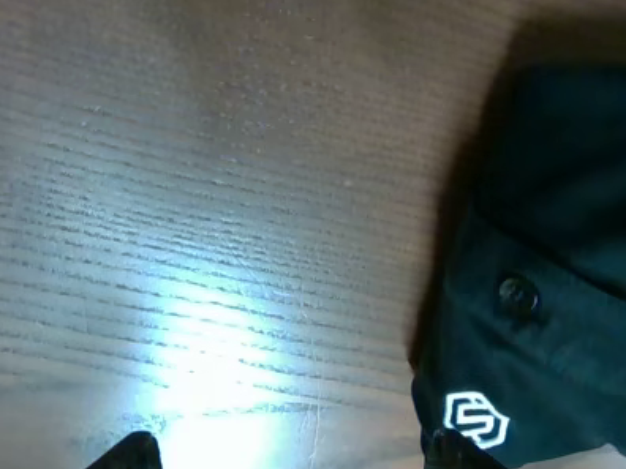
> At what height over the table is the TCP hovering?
~10.4 cm
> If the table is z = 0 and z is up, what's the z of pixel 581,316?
~5.6 cm
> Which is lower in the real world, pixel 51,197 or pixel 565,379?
pixel 51,197
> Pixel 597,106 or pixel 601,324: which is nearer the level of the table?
pixel 597,106
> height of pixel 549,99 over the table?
~2.4 cm
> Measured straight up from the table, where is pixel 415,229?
~0.0 cm
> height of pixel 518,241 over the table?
~4.1 cm
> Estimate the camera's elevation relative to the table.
~17.5 cm
